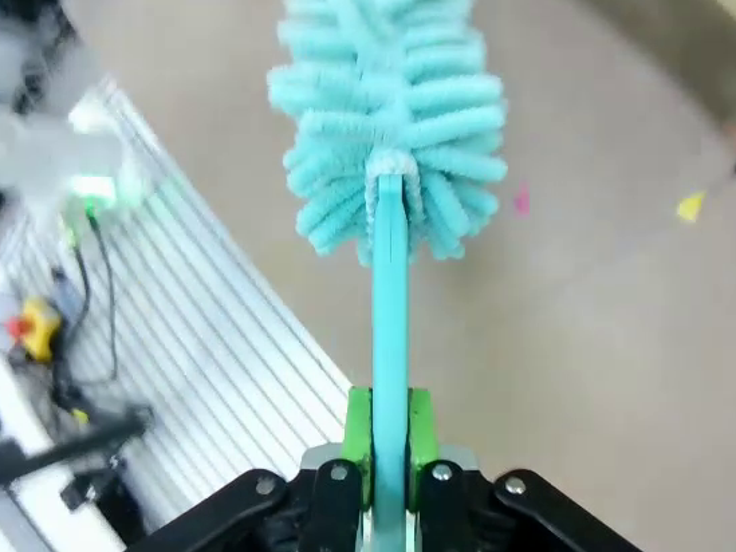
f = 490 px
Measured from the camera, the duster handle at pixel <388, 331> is 5 in away.
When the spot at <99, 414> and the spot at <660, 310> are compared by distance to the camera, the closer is the spot at <660, 310>.
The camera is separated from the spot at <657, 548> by 14 in.
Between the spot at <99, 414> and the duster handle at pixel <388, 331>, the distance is 29 in.
